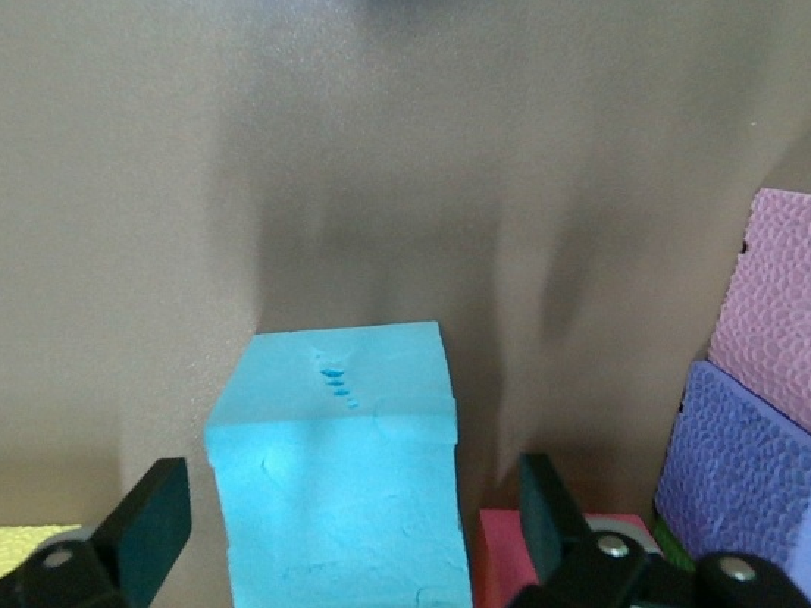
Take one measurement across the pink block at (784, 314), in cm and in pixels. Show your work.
Physical span ~ 6.4 cm
Edges: (784, 191), (784, 411)
Span in the image = 411 - 191 = 220 px
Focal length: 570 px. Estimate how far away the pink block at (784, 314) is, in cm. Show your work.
Distance from the camera = focal length * physical span / span in the image = 570 * 6.4 / 220 = 16.6 cm
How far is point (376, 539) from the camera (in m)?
0.137
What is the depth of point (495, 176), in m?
0.177
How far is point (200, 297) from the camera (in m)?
0.185
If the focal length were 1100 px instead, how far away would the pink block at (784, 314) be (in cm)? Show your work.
Distance from the camera = focal length * physical span / span in the image = 1100 * 6.4 / 220 = 32.0 cm
